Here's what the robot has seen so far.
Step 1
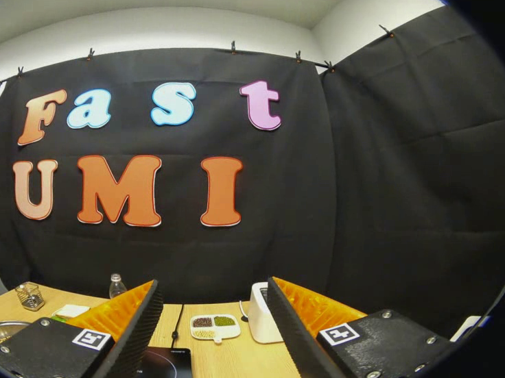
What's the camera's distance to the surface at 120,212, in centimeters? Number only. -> 72.8
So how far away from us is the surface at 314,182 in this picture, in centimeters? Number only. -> 98.7
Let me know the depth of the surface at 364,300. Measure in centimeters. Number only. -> 75.0
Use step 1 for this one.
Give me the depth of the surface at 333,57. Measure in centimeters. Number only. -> 159.8
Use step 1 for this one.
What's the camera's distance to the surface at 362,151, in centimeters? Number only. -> 90.6
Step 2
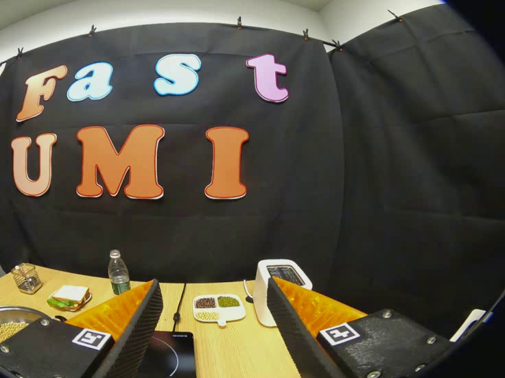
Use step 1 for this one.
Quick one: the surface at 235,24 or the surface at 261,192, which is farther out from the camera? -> surface at 235,24
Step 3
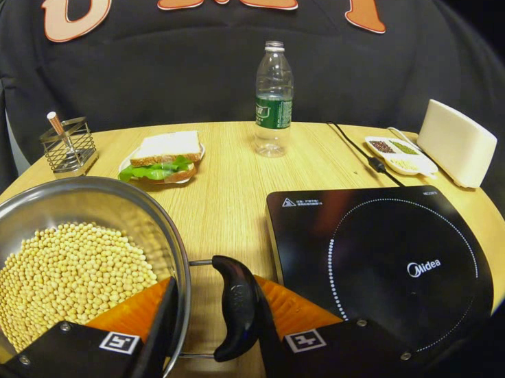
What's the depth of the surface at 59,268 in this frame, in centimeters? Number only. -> 13.9
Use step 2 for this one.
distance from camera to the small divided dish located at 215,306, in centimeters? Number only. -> 55.1
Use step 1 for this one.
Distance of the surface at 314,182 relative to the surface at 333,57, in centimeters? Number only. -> 157.2
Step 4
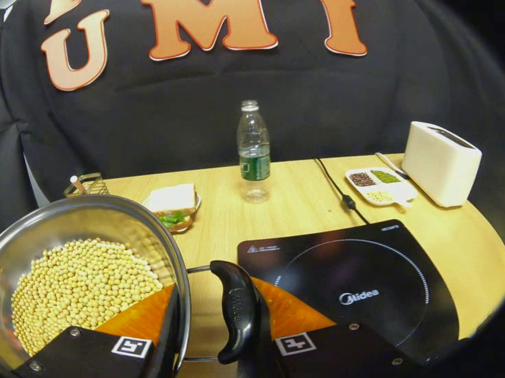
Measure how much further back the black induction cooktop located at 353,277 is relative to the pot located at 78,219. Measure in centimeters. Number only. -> 3.6
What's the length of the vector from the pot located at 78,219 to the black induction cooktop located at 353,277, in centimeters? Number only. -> 33.5
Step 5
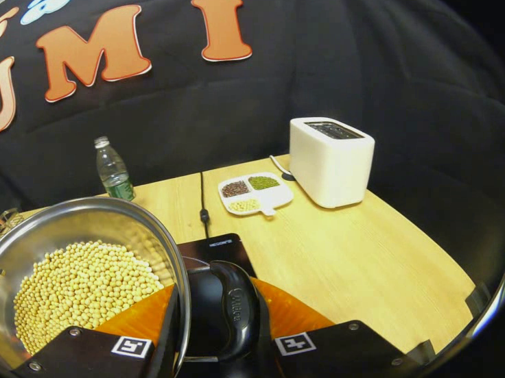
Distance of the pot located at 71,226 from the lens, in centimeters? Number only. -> 18.7
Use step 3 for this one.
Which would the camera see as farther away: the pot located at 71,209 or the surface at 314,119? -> surface at 314,119
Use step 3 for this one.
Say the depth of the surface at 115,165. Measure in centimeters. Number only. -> 34.5
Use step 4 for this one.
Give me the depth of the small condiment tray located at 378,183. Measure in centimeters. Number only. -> 45.9
